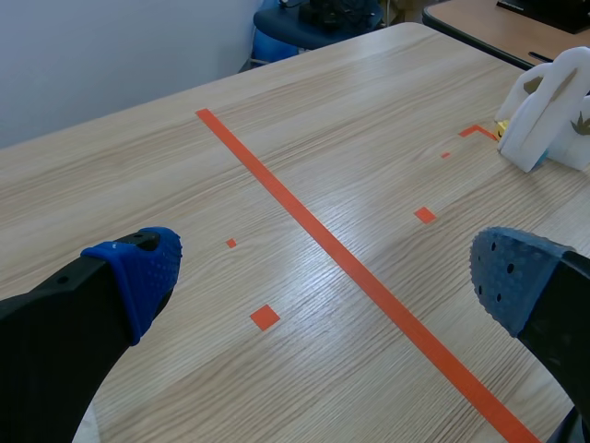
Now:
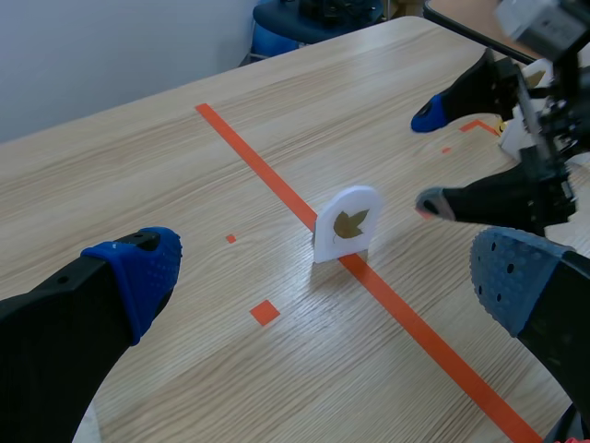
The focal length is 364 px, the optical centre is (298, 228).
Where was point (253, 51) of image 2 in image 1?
[253, 56]
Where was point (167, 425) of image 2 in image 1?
[167, 430]
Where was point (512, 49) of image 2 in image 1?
[510, 55]
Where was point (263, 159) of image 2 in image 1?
[263, 164]
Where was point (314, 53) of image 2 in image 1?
[314, 59]
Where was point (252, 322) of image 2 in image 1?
[252, 327]
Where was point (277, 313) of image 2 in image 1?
[278, 318]
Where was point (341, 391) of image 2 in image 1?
[341, 396]
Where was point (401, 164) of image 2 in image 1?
[401, 169]
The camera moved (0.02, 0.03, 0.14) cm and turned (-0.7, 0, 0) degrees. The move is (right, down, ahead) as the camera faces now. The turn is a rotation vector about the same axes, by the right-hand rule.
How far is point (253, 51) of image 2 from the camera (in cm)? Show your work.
In image 1: (253, 56)
Lens distortion: small
With the camera's turn undone = (253, 56) rotated by (0.7, 0, 0) degrees = (253, 51)
Parallax in x = 253 − 253 = 0 px, too small to triangulate
Estimated depth ≈ 194.7 cm
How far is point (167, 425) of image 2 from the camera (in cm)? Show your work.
In image 1: (167, 430)
Lens distortion: small
With the camera's turn undone = (167, 430) rotated by (0.7, 0, 0) degrees = (168, 424)
Parallax in x = 168 − 167 = 1 px, too small to triangulate
Estimated depth ≈ 26.6 cm
